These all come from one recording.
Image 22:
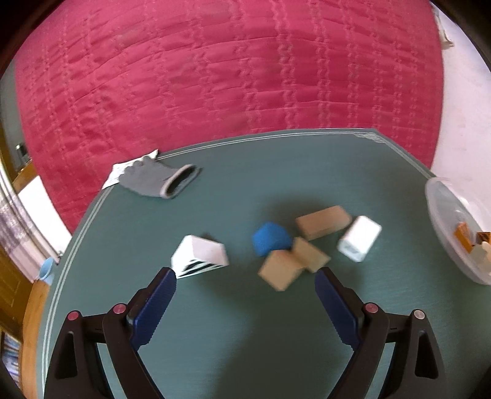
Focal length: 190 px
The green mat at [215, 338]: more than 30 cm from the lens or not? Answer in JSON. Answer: {"result": false}
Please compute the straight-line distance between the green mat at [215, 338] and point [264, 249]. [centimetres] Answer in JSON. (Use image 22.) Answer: {"result_cm": 10}
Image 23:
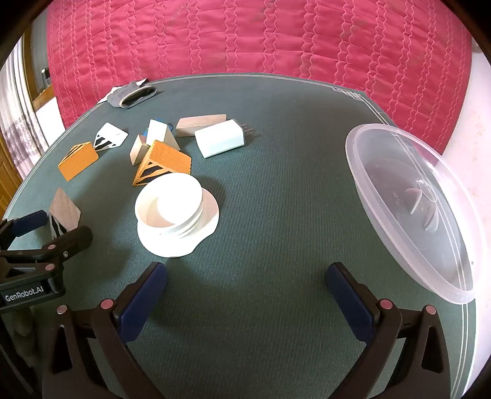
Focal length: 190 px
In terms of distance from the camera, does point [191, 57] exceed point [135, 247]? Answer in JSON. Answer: {"result": true}
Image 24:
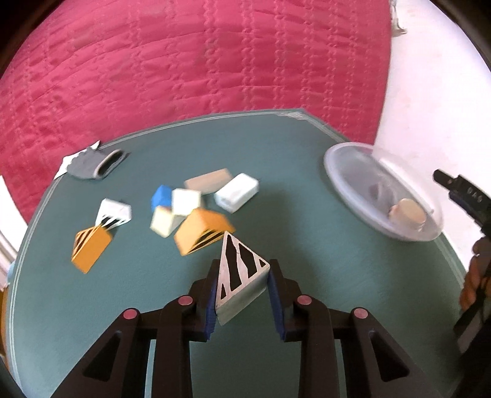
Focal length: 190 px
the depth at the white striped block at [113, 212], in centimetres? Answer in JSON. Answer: {"result_cm": 20}
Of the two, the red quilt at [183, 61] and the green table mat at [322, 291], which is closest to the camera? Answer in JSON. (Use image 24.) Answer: {"result": "green table mat"}
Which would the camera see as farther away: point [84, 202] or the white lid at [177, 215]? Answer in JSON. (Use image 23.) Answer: {"result": "point [84, 202]"}
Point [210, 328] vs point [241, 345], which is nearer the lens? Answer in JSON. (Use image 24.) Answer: {"result": "point [210, 328]"}
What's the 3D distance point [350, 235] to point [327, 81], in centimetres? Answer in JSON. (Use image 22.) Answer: {"result_cm": 45}
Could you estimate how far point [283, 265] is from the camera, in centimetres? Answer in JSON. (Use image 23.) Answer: {"result_cm": 12}
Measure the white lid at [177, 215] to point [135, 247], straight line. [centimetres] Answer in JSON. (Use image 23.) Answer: {"result_cm": 4}
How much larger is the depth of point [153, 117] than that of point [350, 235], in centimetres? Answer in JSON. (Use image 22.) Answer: {"result_cm": 22}
